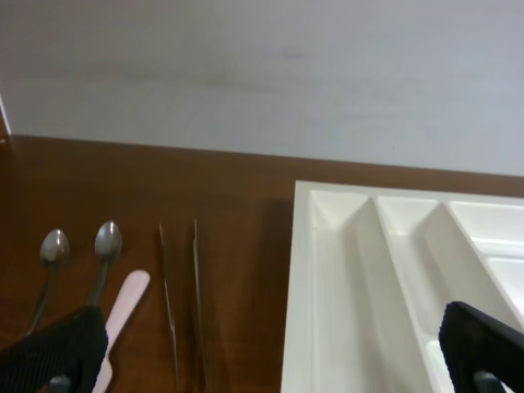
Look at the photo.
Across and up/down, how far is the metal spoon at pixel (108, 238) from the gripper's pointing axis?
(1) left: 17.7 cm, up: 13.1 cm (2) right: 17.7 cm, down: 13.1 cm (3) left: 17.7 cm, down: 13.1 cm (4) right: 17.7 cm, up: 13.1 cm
3
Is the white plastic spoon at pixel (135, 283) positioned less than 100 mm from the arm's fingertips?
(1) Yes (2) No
2
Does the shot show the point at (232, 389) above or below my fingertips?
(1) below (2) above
1
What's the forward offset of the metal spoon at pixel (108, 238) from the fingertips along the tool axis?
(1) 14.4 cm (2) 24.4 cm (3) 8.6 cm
2
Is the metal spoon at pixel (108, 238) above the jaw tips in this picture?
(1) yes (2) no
1
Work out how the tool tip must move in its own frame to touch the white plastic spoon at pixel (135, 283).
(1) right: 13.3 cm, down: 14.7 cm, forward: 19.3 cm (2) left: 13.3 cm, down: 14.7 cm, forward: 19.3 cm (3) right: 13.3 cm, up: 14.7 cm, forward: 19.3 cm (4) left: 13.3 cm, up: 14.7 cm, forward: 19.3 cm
2
